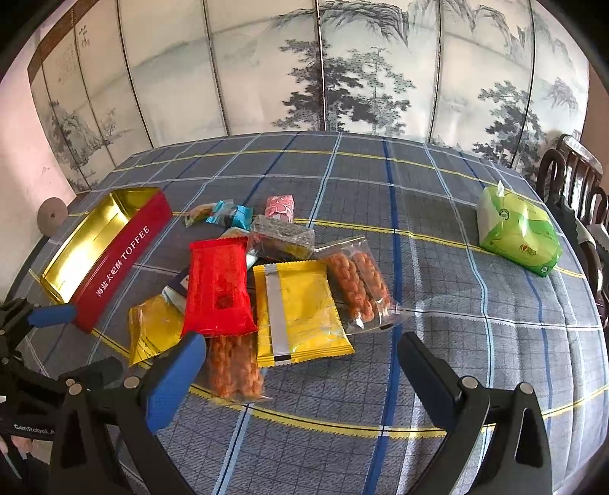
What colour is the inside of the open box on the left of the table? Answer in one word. Gold
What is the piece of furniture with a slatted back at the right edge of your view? A wooden chair
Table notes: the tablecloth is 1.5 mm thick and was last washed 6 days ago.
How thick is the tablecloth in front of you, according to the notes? 1.5 mm
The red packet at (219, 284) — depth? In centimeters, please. 19
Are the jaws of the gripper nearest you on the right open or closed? Open
